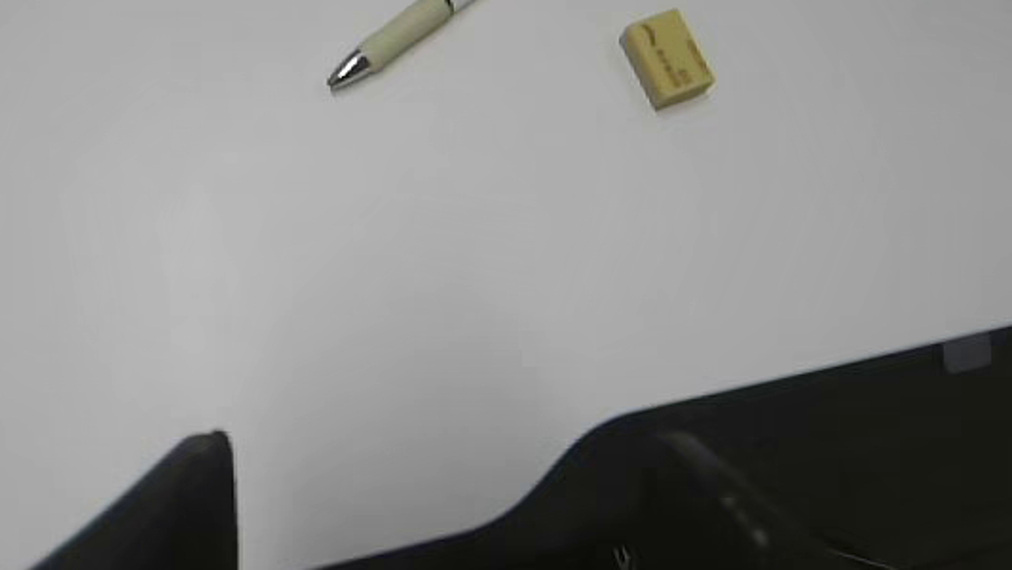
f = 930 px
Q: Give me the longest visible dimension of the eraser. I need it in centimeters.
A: 3.4cm
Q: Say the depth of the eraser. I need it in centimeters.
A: 34.2cm
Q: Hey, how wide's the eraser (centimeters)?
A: 2.3cm
